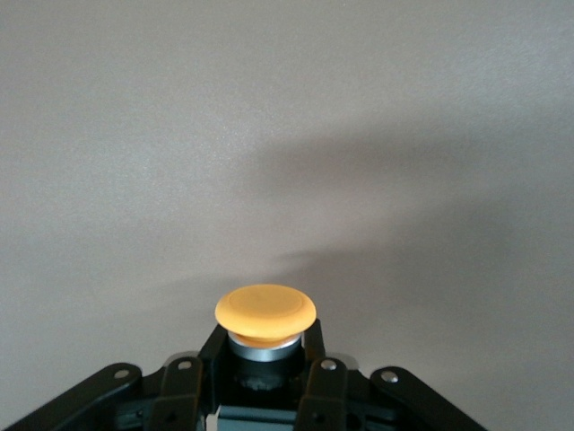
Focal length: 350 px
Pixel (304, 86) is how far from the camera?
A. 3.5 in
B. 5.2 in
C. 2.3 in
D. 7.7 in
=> D.
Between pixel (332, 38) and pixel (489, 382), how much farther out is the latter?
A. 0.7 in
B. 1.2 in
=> B.
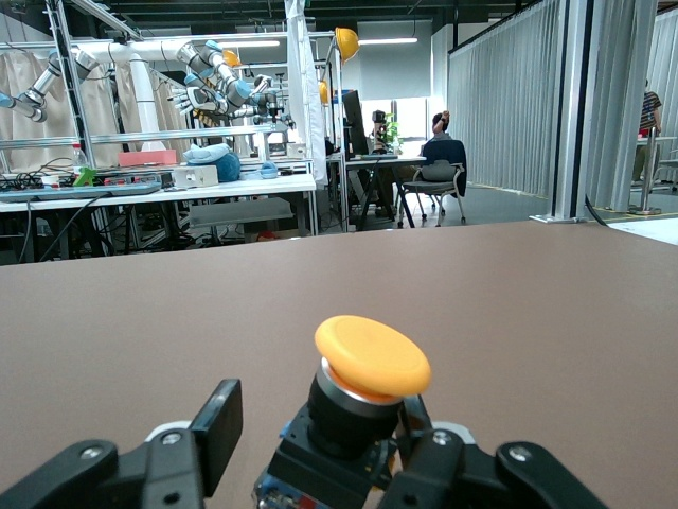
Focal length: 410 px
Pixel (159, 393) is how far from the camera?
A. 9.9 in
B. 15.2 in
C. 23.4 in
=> A.
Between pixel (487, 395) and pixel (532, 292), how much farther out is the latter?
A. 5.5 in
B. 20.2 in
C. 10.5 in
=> A.
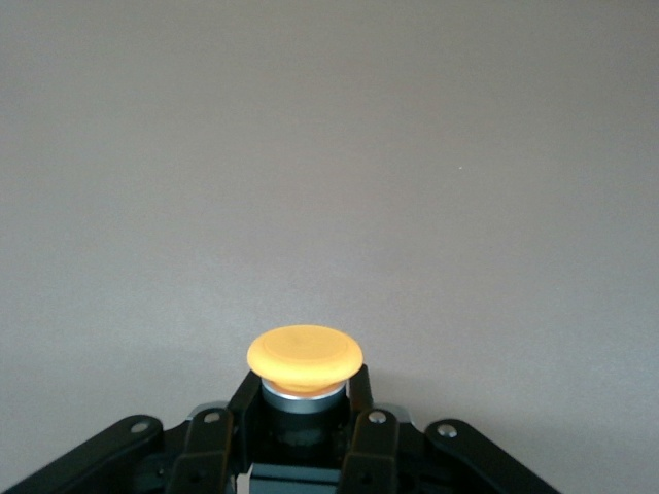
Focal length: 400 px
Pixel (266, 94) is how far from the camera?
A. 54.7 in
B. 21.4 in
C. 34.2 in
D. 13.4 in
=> D.
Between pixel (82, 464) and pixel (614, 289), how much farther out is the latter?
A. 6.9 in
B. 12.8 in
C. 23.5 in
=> A.
